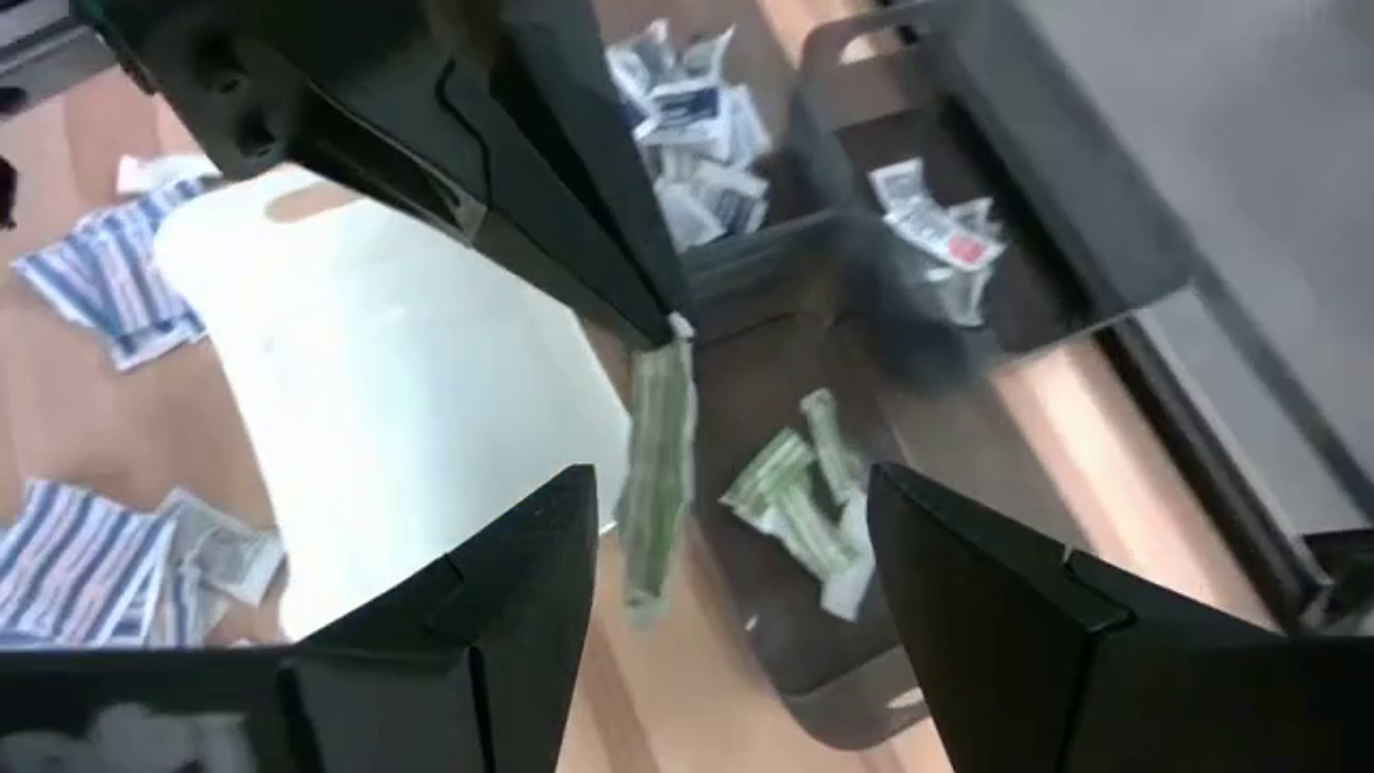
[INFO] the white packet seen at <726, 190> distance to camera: 37.5 centimeters
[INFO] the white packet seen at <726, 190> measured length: 4.4 centimeters
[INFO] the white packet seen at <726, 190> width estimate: 2.8 centimeters
